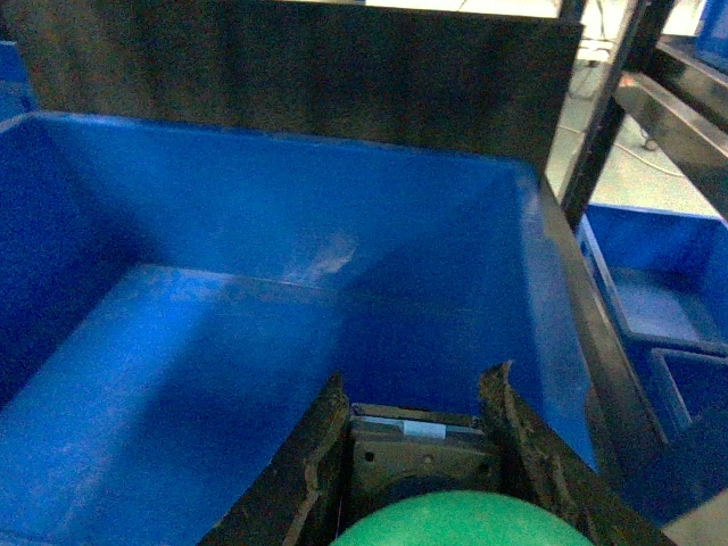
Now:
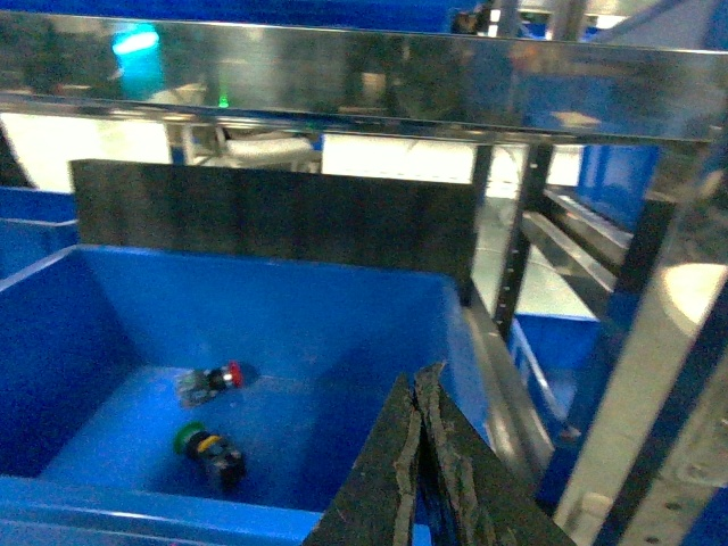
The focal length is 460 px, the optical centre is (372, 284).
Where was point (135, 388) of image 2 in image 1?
[130, 291]
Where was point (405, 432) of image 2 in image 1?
on the gripper
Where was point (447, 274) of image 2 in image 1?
[524, 160]
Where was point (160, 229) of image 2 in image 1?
[134, 89]
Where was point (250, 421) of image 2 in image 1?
[261, 339]
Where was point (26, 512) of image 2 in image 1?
out of view
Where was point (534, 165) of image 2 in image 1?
[648, 5]
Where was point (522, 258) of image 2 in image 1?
[607, 137]
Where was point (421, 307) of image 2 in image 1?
[481, 206]
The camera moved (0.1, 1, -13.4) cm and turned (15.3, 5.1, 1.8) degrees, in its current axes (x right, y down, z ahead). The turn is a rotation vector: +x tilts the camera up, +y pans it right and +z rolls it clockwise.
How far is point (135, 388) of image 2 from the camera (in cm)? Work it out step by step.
Same point in image 1: (130, 291)
Lens distortion: small
With the camera's turn undone = (130, 291) rotated by (-15.3, -5.1, -1.8) degrees = (65, 431)
Shift in x = 65 - 135 = -70 px
Pixels from centre = 65 - 372 = -307 px
Depth = (focal length * move right - pixels from centre * move ahead) / shift = (460 * 0.1 - (-307) * (-13.4)) / (-70) = (46 - 4113.8) / (-70) = -4067.8 / (-70) = 58.1 cm
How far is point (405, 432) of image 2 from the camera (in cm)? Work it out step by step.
Same point in image 1: it moves with the camera, so can't triangulate
Estimated depth ≈ 7.9 cm
